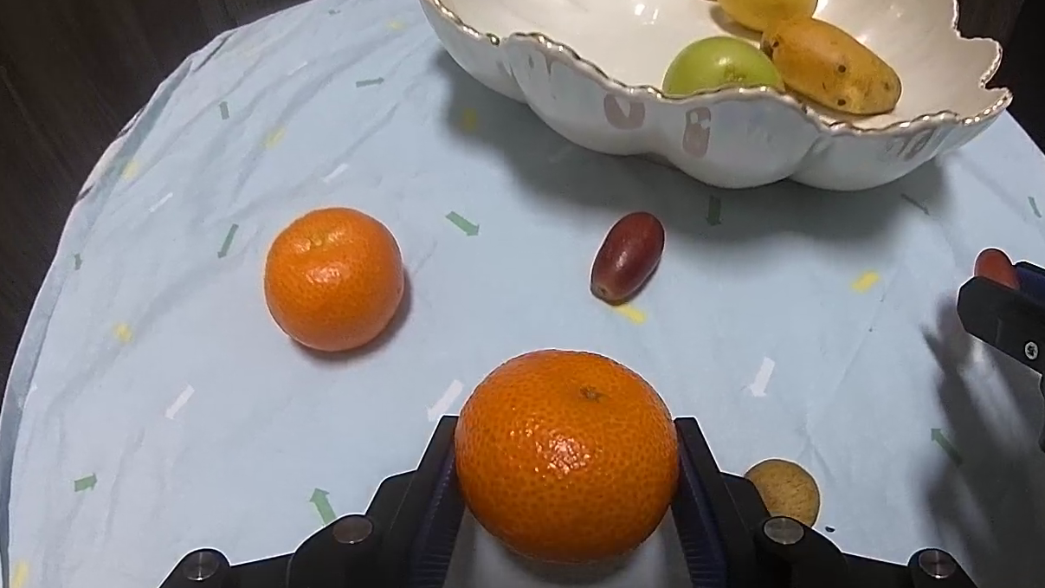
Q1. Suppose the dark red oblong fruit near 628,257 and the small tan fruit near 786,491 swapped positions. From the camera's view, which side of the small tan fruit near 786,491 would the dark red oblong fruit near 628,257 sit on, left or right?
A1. right

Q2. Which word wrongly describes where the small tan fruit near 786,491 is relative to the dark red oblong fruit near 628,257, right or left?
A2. left

